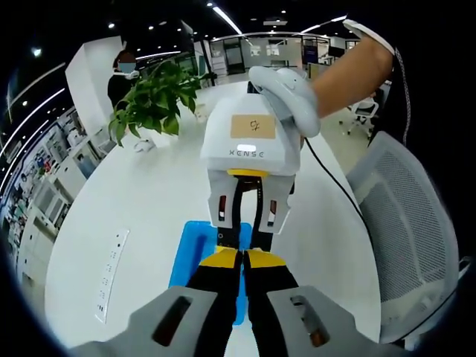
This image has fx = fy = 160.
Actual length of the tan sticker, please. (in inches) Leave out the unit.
1.0
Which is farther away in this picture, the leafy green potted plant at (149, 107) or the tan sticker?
leafy green potted plant
